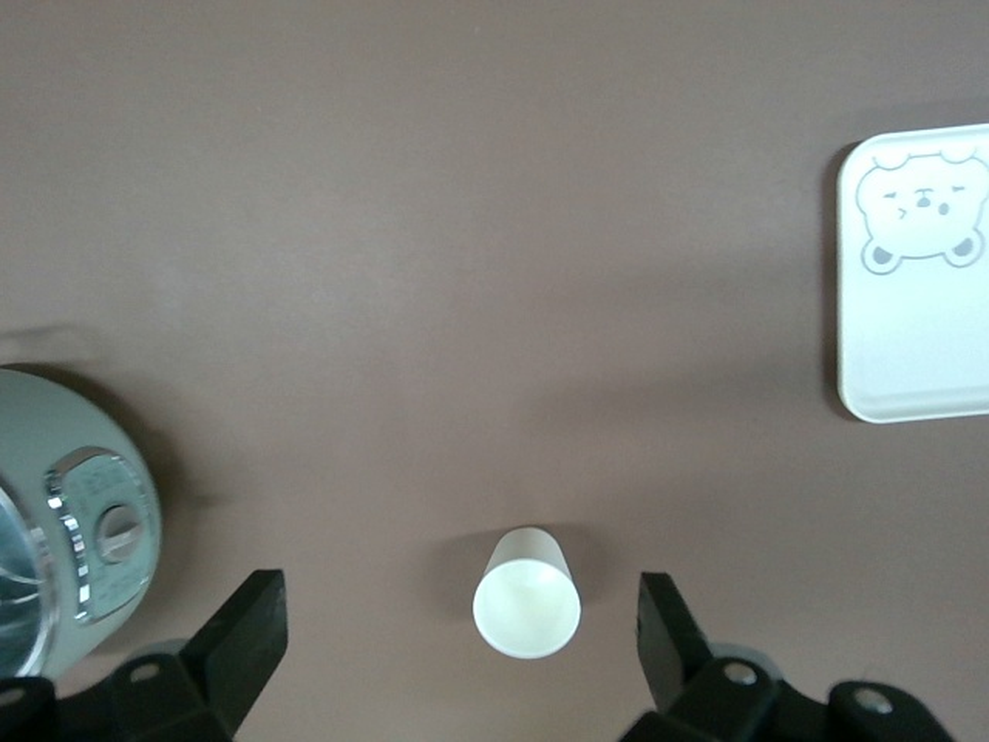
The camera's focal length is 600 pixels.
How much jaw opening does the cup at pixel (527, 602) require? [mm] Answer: 75
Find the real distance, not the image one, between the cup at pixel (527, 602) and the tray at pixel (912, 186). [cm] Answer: 42.9
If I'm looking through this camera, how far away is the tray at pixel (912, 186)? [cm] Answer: 45.5
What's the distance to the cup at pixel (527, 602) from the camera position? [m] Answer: 0.432
